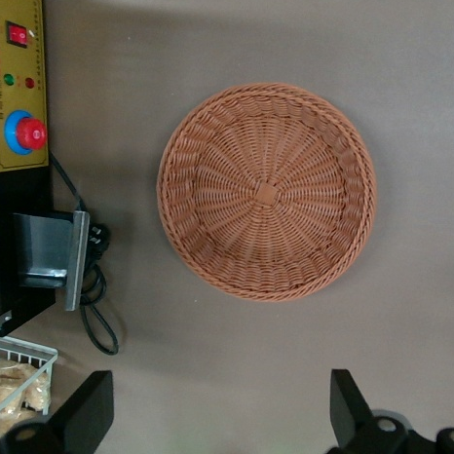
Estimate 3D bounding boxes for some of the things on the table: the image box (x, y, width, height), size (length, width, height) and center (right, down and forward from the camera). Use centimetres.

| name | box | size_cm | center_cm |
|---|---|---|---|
| round wicker basket | [157, 83, 219, 218] | [28.2, 28.1, 5.6] | [5.6, -4.4, 52.3] |

